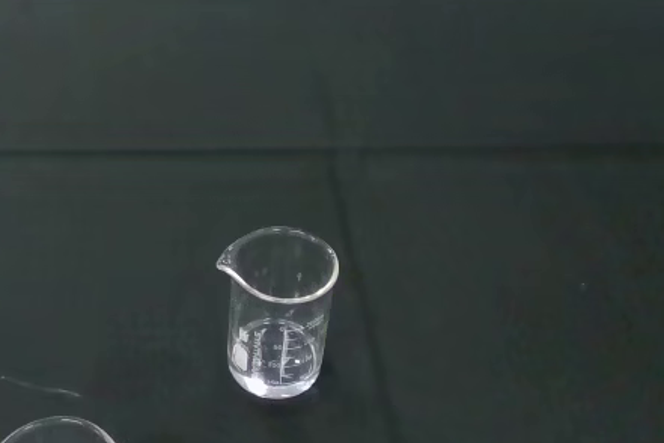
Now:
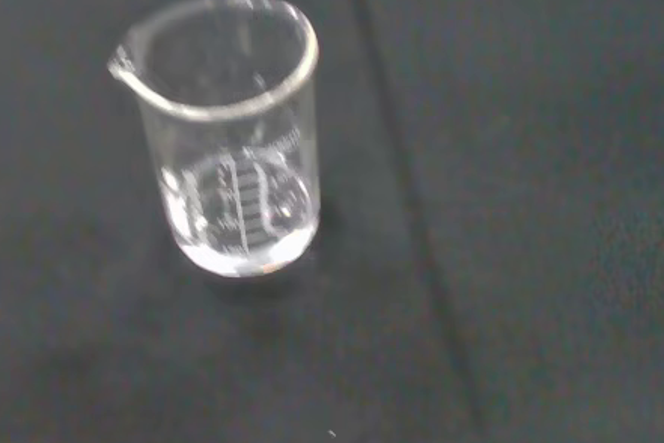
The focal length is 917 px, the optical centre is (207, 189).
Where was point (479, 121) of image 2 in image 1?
[421, 317]
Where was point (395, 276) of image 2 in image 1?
[368, 410]
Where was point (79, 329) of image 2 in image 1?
[169, 422]
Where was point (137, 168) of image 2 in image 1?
[204, 320]
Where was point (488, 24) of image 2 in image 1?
[428, 254]
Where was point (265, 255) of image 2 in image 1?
[290, 387]
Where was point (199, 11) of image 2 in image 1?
[271, 235]
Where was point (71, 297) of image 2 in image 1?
[162, 402]
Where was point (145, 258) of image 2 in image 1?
[210, 381]
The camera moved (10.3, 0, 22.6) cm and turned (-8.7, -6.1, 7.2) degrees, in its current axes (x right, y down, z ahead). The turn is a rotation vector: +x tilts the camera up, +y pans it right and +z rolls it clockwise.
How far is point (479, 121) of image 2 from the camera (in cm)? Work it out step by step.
Same point in image 1: (421, 317)
Lens distortion: small
With the camera's turn undone = (421, 317) rotated by (8.7, 6.1, -7.2) degrees = (531, 144)
Shift in x = 531 − 479 = 52 px
Pixels from centre = 531 − 207 = 324 px
Depth = (focal length × move right − pixels from centre × move ahead) / shift = (917 × 10.3 − 324 × 22.6) / 52 = (9445.1 − 7322.4) / 52 = 2122.7 / 52 = 40.8 cm
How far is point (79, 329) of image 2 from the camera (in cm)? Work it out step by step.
Same point in image 1: (169, 422)
Lens distortion: small
With the camera's turn undone = (169, 422) rotated by (8.7, 6.1, -7.2) degrees = (287, 276)
Shift in x = 287 − 79 = 208 px
Pixels from centre = 287 − 207 = 80 px
Depth = (focal length × move right − pixels from centre × move ahead) / shift = (917 × 10.3 − 80 × 22.6) / 208 = (9445.1 − 1808) / 208 = 7637.1 / 208 = 36.7 cm
